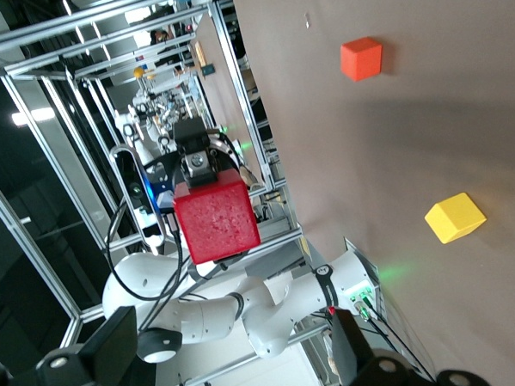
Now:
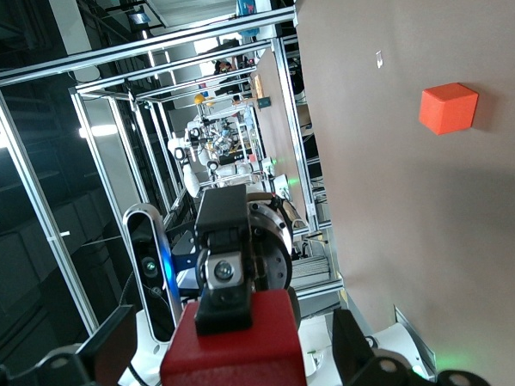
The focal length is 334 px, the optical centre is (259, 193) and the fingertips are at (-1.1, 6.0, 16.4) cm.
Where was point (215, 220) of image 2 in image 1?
[186, 134]
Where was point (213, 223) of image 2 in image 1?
[185, 136]
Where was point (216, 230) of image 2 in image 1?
[188, 141]
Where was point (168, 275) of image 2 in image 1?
[151, 196]
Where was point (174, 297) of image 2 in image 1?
[157, 212]
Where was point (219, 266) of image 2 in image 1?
[194, 158]
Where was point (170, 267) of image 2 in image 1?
[151, 191]
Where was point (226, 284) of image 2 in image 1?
[199, 167]
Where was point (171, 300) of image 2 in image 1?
[155, 213]
